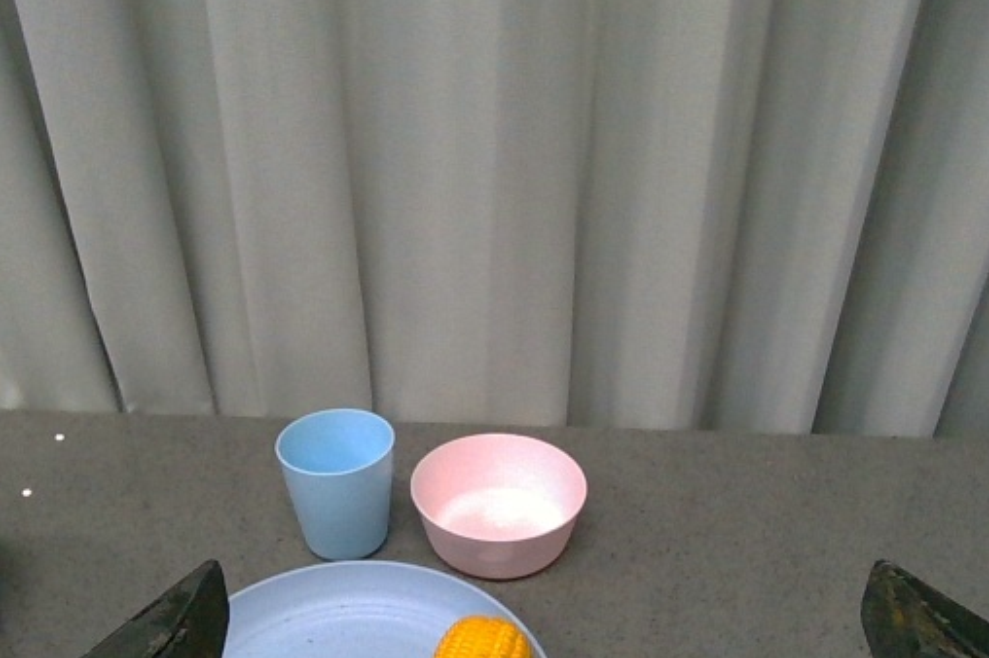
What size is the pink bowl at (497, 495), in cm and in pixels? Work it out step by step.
Actual size ≈ 11.4 cm
Edge pixels: (417, 507), (581, 507)
Apparent size = 581 - 417 = 164 px
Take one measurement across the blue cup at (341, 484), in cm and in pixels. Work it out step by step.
Actual size ≈ 6.6 cm
Edge pixels: (287, 484), (390, 484)
Apparent size = 390 - 287 = 103 px
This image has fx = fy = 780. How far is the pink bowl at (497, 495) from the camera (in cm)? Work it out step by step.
Depth = focal length · actual size / apparent size = 780 · 11.4 / 164 = 54.2 cm
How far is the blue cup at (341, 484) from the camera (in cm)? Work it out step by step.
Depth = focal length · actual size / apparent size = 780 · 6.6 / 103 = 50.0 cm
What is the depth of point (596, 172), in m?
0.596
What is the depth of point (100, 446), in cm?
65.2
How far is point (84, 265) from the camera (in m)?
0.609
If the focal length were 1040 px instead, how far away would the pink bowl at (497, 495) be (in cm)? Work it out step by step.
Depth = focal length · actual size / apparent size = 1040 · 11.4 / 164 = 72.3 cm
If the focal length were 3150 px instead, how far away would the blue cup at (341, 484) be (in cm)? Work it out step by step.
Depth = focal length · actual size / apparent size = 3150 · 6.6 / 103 = 201.8 cm
